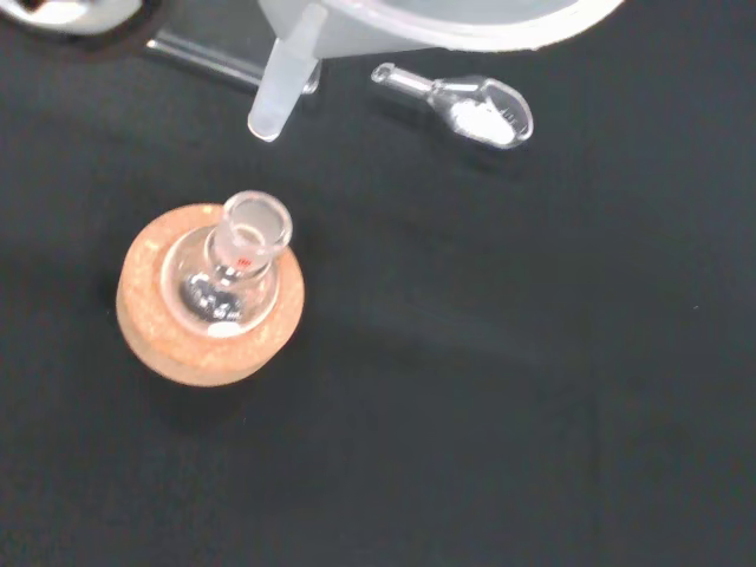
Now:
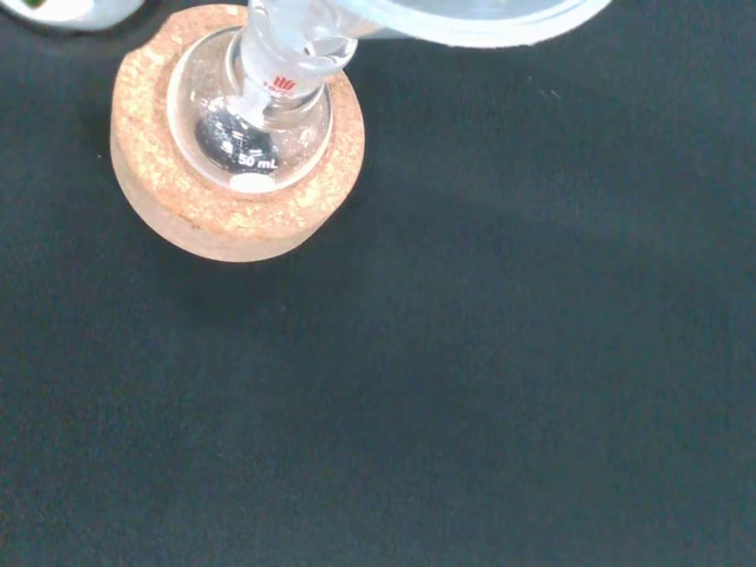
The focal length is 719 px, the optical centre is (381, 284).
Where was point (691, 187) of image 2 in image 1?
[559, 314]
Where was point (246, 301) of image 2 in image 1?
[215, 415]
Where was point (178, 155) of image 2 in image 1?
[169, 313]
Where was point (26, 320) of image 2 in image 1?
[53, 436]
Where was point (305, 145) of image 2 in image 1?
[260, 301]
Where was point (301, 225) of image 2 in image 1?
[257, 359]
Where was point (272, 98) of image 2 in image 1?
[236, 271]
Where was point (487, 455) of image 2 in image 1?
[401, 530]
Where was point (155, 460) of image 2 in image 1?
[146, 539]
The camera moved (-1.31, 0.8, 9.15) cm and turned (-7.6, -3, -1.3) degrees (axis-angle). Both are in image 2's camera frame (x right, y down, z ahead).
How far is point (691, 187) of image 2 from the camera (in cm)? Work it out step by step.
Same point in image 1: (559, 314)
Lens distortion: small
Without the rotation = (559, 314) rotated by (7.6, 3, 1.3) degrees = (600, 223)
Parallax in x = 600 - 691 = -91 px
Pixels from centre = 600 - 381 = 219 px
Depth = (focal length * move right - pixels from centre * move ahead) / parallax = (719 * (-1.31) - 219 * 9.15) / (-91) = (-941.89 - 2003.85) / (-91) = -2945.74 / (-91) = 32.4 cm
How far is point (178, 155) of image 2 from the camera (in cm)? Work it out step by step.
Same point in image 1: (169, 313)
Lens distortion: small
Without the rotation = (169, 313) rotated by (7.6, 3, 1.3) degrees = (209, 213)
Parallax in y = 213 - 155 = 58 px
Pixels from centre = 213 - 284 = -71 px
Depth = (focal length * move down - pixels from centre * move ahead) / parallax = (719 * 0.8 - (-71) * 9.15) / 58 = (575.2 - (-649.65)) / 58 = 1224.85 / 58 = 21.1 cm
